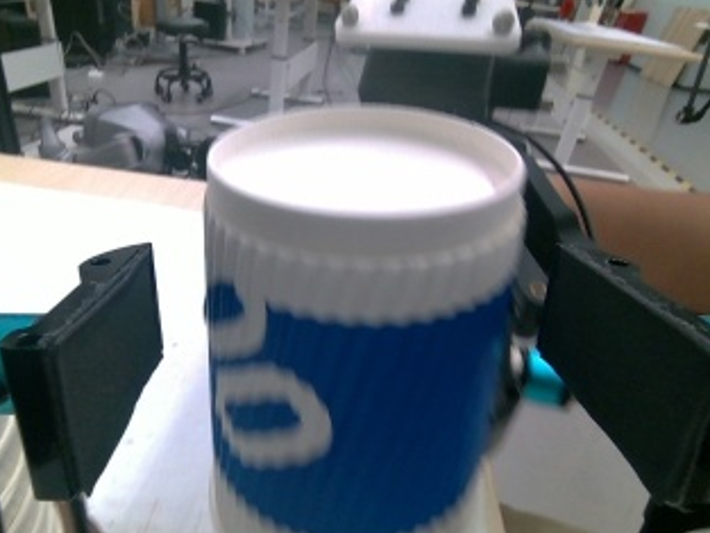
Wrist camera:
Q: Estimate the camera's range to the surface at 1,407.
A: 2.8 inches
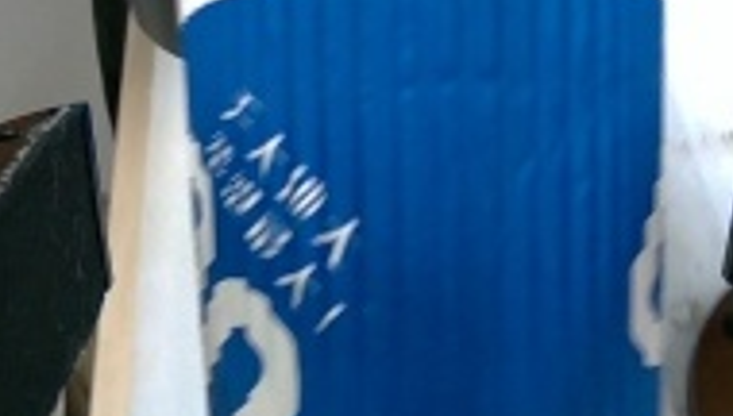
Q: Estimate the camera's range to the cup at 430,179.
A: 3.4 inches
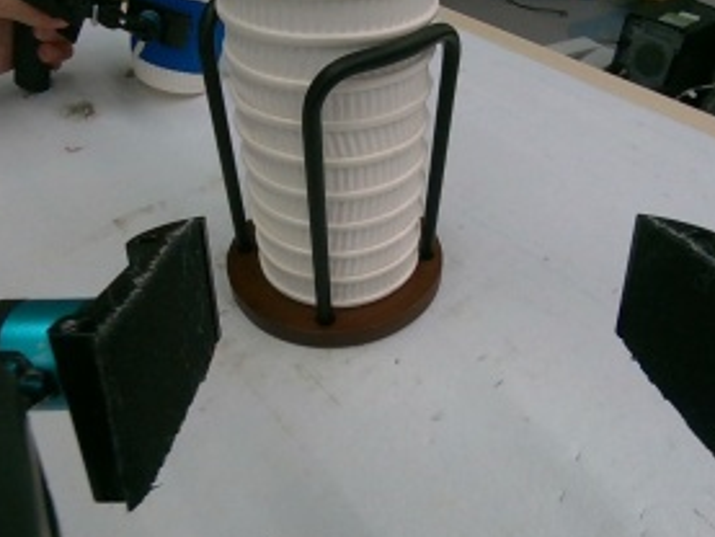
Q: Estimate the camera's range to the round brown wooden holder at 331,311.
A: 9.6 inches
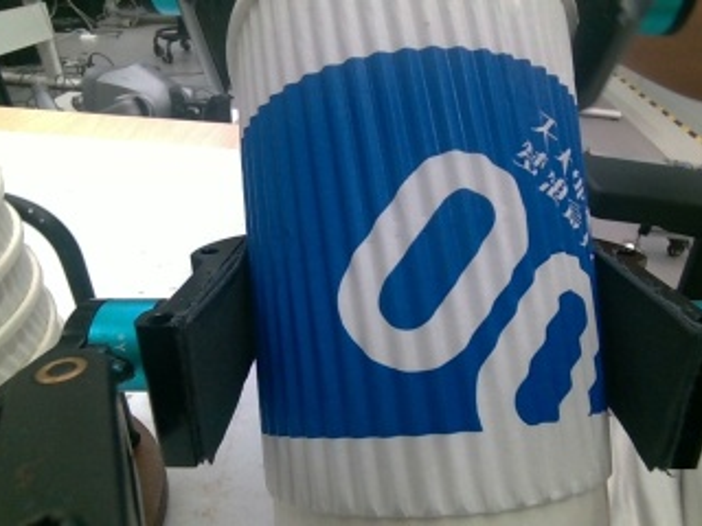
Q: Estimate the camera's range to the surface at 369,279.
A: 2.9 inches
